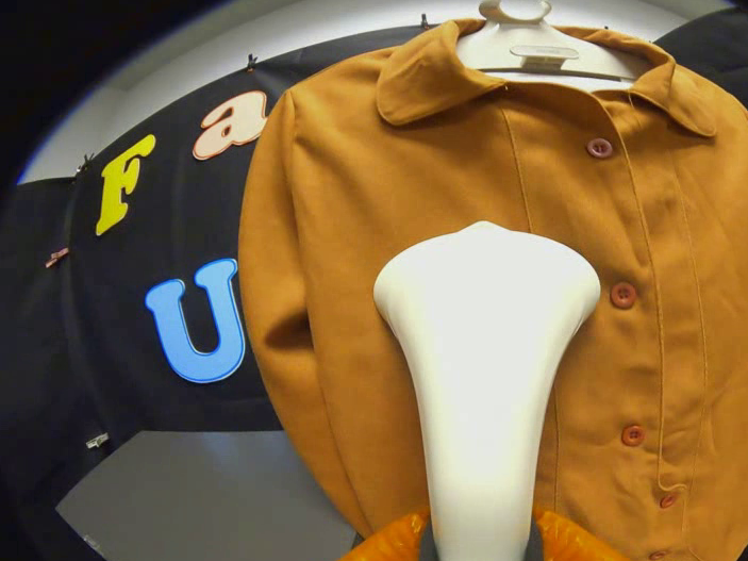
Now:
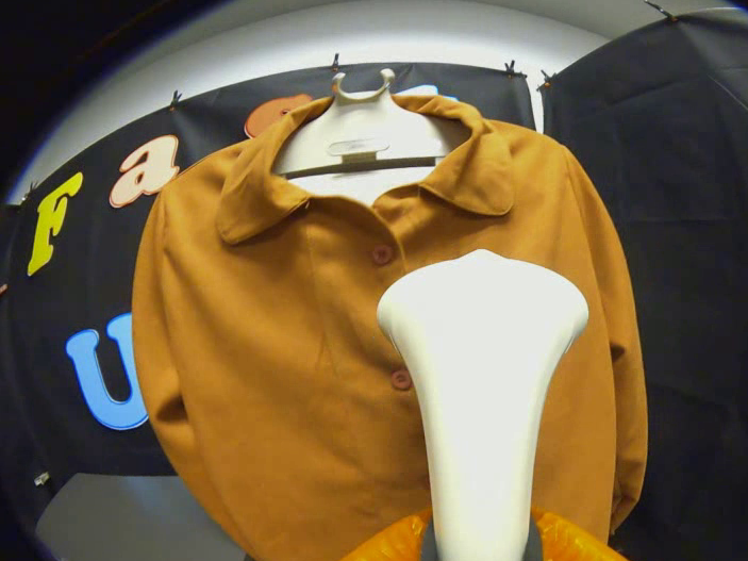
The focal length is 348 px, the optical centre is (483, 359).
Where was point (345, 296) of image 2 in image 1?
[559, 185]
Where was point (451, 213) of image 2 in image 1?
[665, 123]
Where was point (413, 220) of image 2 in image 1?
[629, 122]
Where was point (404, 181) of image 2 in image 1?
[607, 87]
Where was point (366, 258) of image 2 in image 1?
[581, 149]
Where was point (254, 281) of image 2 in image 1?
[430, 166]
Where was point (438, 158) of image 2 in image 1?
[626, 76]
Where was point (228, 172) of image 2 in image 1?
[383, 65]
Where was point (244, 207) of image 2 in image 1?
[415, 88]
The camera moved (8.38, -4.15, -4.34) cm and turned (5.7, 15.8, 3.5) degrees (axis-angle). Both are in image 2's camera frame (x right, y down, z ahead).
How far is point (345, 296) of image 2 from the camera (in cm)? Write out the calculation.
Same point in image 1: (559, 185)
Lens distortion: too large to triangulate
Depth by eye ≈ 23.0 cm
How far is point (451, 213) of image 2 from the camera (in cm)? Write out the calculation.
Same point in image 1: (665, 123)
Lens distortion: too large to triangulate
Depth by eye ≈ 24.0 cm
